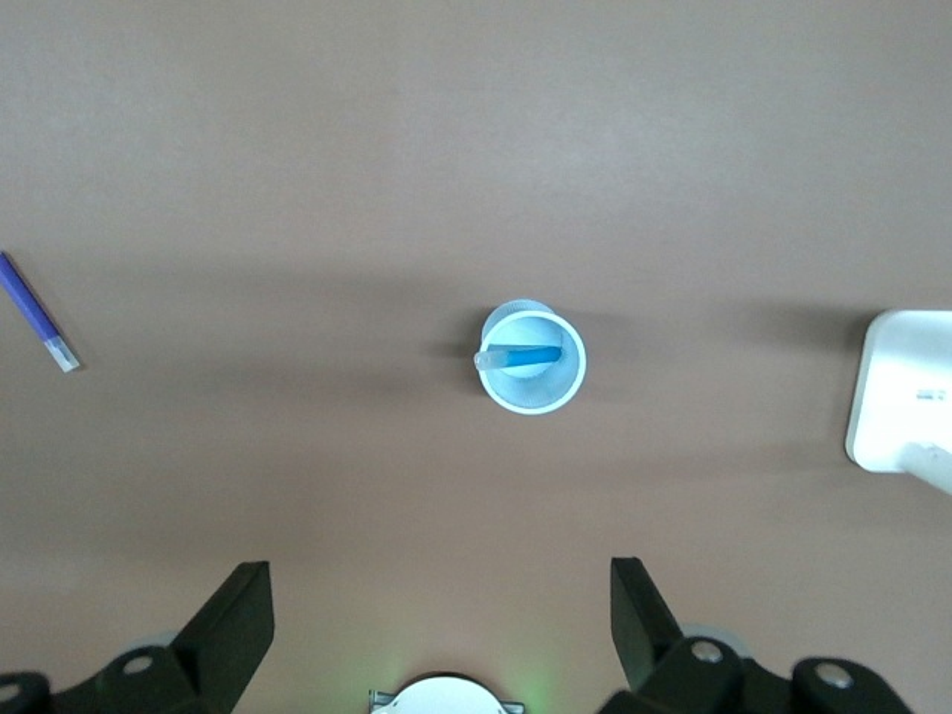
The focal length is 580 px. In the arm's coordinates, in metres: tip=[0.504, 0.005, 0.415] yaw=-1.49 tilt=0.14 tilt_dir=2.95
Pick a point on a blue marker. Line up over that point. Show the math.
Blue marker: at (519, 357)
Spot straight below the gripper: (479, 314)
Error right in the image: about 0.039 m
Error up in the image: about -0.040 m
Image right, in the arm's axes = (cos(yaw), sin(yaw)) = (cos(-1.49), sin(-1.49)) = (0.081, -0.997)
Image up, in the arm's axes = (-sin(yaw), cos(yaw)) = (0.997, 0.081)
Move = error right * image right + error up * image up = 0.039 * (0.081, -0.997) + (-0.040) * (0.997, 0.081) = (-0.037, -0.042) m
Goal = tip + move = (0.504, 0.005) + (-0.037, -0.042) = (0.467, -0.037) m
Distance to move = sqrt((-0.037)^2 + (-0.042)^2) = 0.056 m
Lined up already (within 0.02 m)? 0.056 >= 0.02, so no
